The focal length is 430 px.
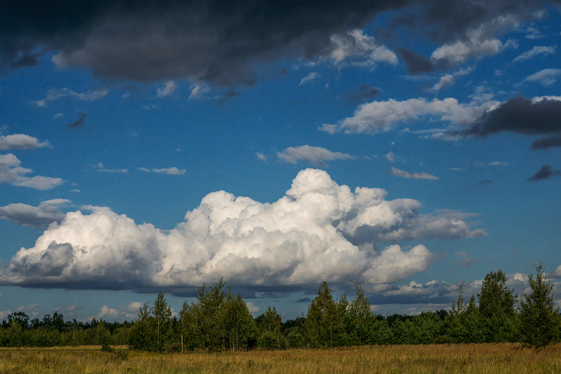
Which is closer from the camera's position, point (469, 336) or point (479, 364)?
point (479, 364)

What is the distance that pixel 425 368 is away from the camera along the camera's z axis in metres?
20.6

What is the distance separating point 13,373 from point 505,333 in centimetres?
5528

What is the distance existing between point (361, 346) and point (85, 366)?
34.0 m

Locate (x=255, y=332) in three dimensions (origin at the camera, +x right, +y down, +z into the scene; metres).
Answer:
(-3.54, 20.94, 62.09)

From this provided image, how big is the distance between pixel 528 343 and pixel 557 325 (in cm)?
351

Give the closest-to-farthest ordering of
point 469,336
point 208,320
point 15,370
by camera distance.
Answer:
point 15,370, point 208,320, point 469,336

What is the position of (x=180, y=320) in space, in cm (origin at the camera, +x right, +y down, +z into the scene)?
(-1336, 1778, 5734)

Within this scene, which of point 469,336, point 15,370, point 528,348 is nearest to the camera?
point 15,370

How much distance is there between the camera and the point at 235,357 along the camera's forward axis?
1248 inches

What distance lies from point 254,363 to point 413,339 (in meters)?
42.2

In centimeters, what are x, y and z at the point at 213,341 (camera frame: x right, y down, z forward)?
(-684, 1576, 4391)

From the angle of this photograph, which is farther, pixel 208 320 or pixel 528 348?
pixel 208 320

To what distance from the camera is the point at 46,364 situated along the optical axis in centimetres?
2241

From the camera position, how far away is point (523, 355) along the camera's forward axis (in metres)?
29.2

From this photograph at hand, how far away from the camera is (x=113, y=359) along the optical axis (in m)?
28.2

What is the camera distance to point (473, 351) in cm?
3528

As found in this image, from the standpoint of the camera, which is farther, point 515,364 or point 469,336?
point 469,336

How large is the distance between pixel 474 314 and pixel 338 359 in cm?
4100

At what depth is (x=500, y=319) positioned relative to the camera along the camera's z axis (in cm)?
5884

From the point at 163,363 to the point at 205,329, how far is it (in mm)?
19634

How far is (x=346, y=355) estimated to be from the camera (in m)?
34.2

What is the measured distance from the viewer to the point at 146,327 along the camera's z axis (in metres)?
50.0
